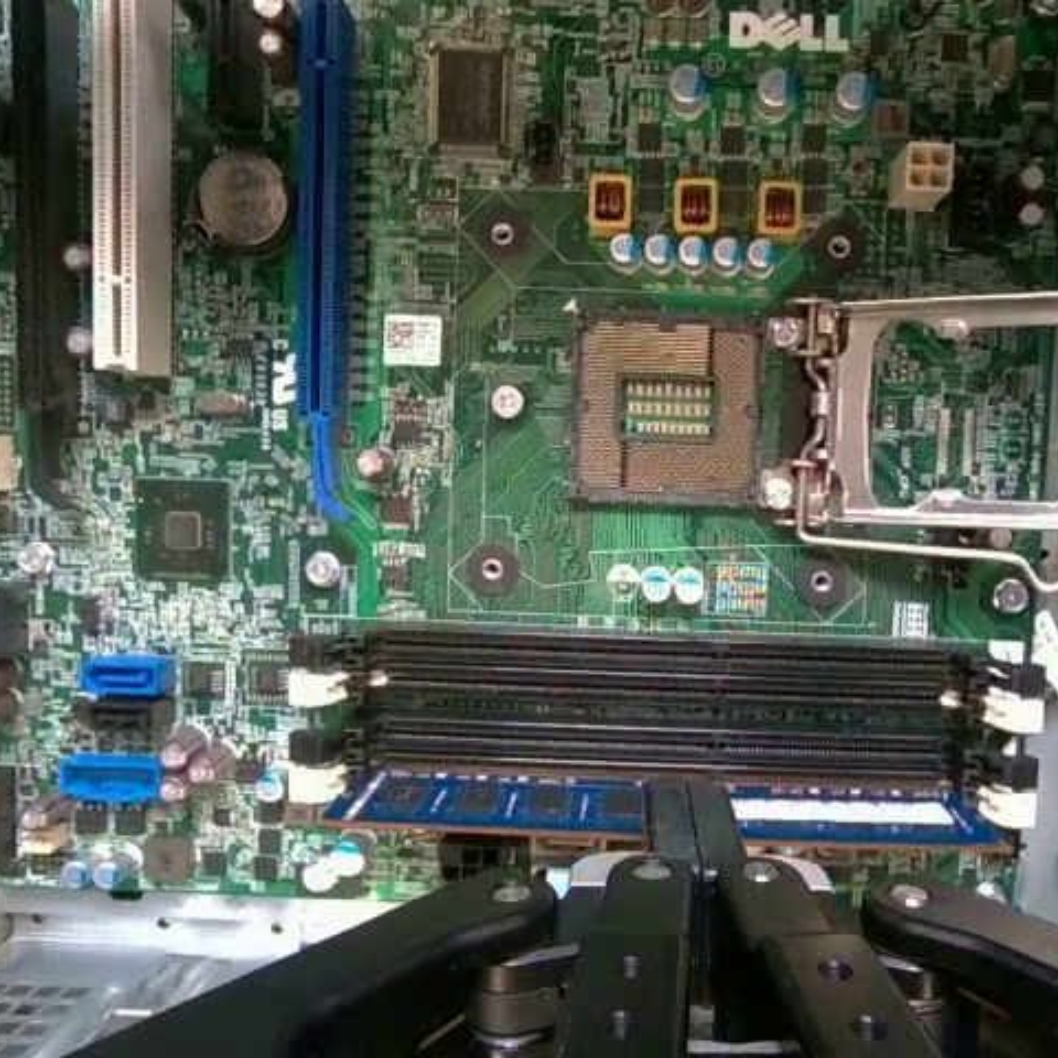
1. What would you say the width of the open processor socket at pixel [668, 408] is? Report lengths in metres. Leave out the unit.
0.040
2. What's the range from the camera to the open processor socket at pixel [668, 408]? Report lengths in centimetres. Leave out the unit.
19.4
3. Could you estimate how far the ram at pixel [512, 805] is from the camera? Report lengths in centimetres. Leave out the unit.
18.3
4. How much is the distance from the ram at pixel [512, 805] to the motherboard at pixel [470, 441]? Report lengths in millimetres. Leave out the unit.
80
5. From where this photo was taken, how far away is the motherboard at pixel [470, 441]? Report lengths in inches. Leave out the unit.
7.7
